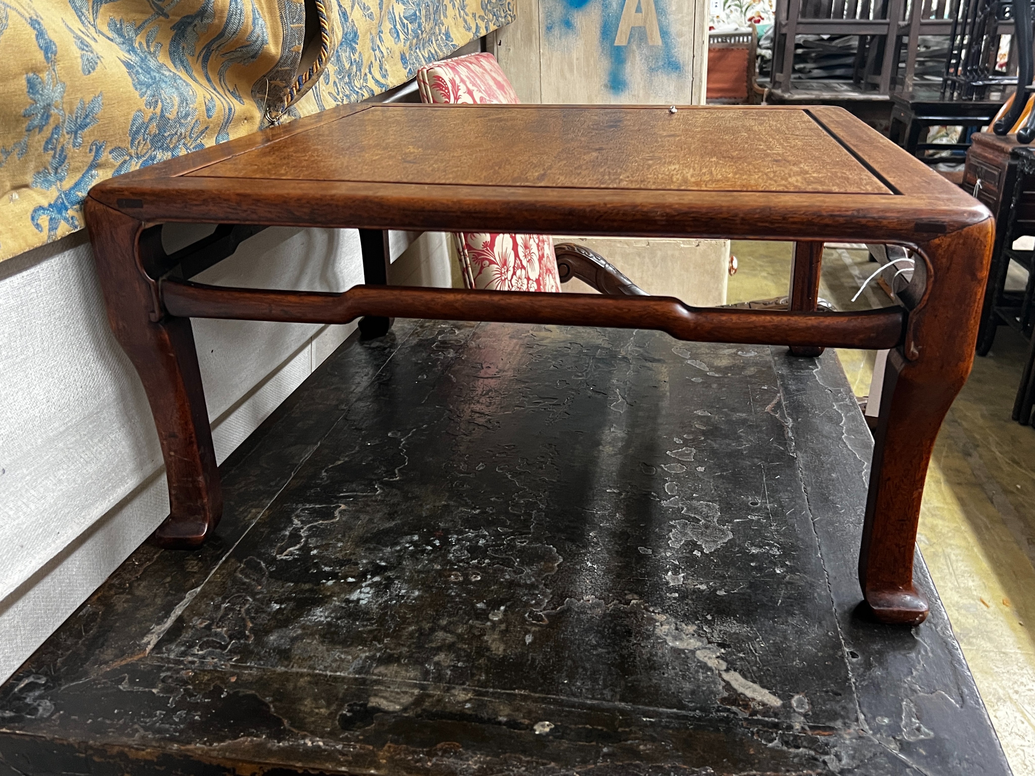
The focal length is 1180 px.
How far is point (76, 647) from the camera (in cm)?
110.7
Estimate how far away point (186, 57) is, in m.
1.220
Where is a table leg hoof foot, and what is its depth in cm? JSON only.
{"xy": [896, 606], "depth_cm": 110.3}
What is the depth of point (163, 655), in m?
1.093
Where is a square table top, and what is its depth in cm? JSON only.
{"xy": [563, 172], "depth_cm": 111.9}
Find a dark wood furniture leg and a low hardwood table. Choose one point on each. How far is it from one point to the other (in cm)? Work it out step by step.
Dark wood furniture leg: at (918, 418), depth ≈ 103.5 cm
Low hardwood table: at (564, 198), depth ≈ 100.7 cm
Difference across the image ≈ 36.5 cm
Depth difference = 103.5 − 100.7 = 2.8 cm
Distance = √(difference across the image² + depth difference²) = √(36.5² + 2.8²) = 36.6 cm
